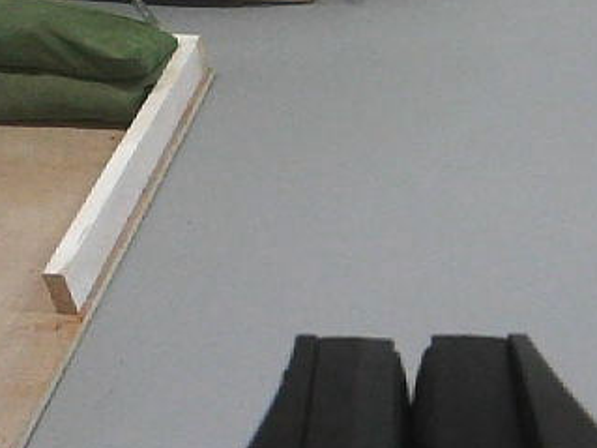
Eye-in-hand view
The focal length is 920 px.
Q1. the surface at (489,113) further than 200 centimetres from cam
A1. No

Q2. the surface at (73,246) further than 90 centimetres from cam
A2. Yes

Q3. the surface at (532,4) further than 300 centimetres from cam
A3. No

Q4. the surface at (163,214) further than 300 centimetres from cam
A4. No

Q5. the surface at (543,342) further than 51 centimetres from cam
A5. Yes

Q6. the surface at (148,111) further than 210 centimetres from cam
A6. No

